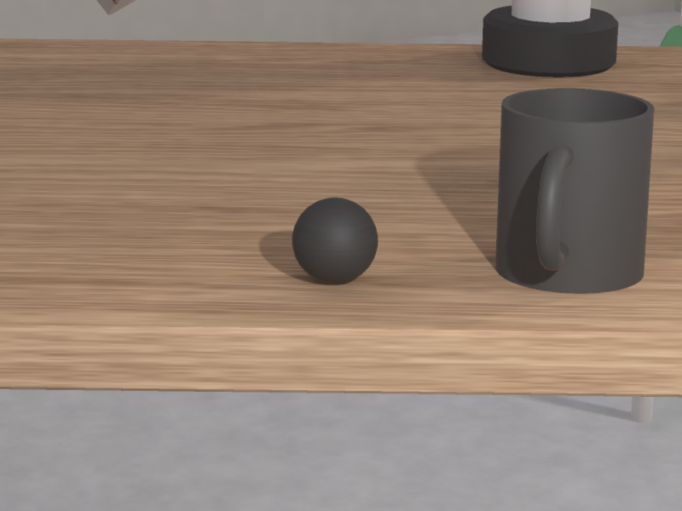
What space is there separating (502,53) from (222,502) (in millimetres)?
1109

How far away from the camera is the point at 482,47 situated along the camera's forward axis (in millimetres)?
1372

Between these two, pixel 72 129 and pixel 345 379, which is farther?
pixel 72 129

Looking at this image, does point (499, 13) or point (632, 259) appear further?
point (499, 13)

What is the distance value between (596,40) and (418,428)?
1279 millimetres

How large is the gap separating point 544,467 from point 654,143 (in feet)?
4.326

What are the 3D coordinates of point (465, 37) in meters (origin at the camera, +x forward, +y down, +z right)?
(5.035, -0.564, 0.323)

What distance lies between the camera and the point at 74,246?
3.121 ft

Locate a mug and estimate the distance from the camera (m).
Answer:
(574, 189), 0.877 m

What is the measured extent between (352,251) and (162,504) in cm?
148.4

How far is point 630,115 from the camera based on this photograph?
3.018ft

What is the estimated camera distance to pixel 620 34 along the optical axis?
16.743ft

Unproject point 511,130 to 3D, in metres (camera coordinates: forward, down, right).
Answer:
(0.889, -0.057, 0.078)

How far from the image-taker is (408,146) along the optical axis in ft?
3.756

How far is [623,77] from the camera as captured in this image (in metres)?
1.332

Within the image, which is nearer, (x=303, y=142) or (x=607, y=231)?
(x=607, y=231)

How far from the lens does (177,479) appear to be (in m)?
2.388

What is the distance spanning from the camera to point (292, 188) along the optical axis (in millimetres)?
1056
